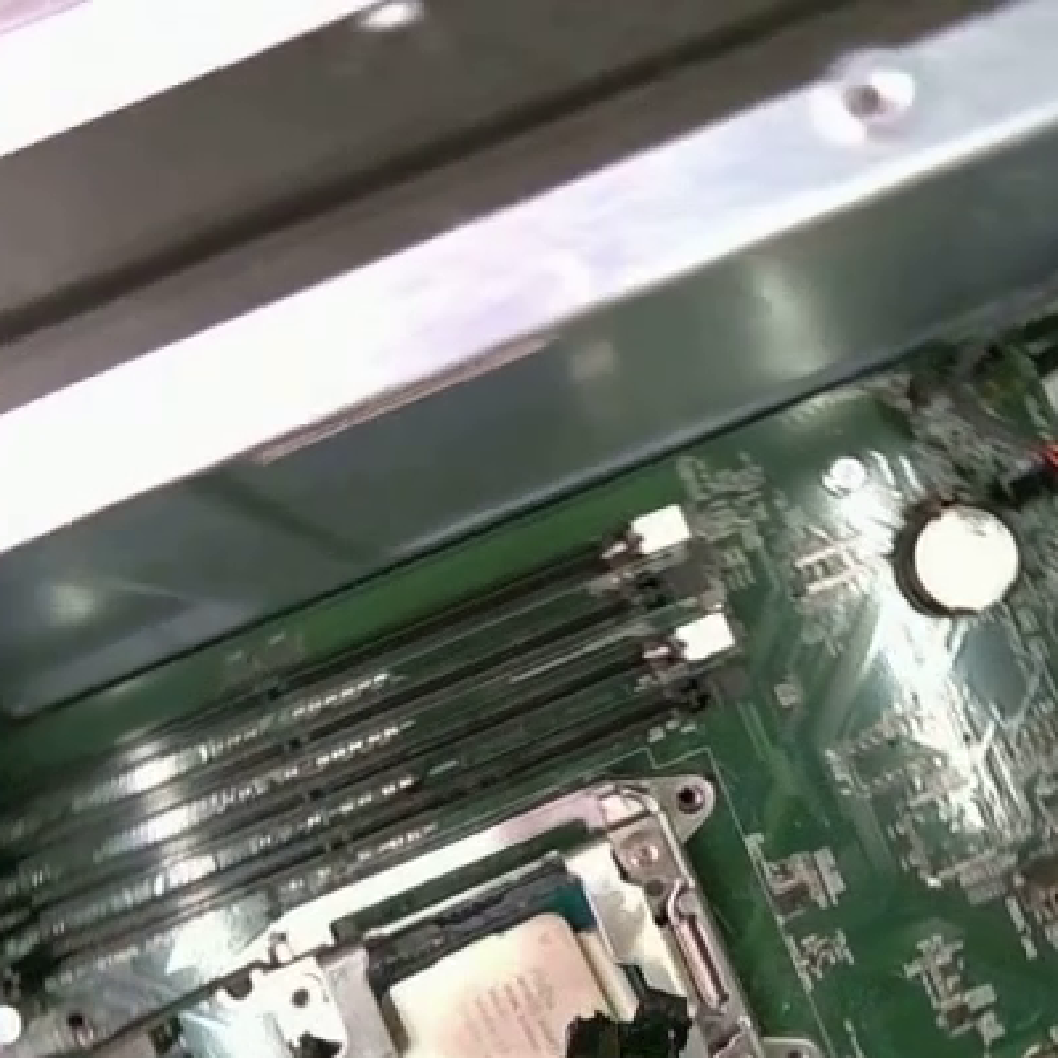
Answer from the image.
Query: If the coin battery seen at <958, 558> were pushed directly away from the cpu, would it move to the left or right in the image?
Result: right
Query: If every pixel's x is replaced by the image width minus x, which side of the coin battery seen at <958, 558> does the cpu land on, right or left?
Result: right
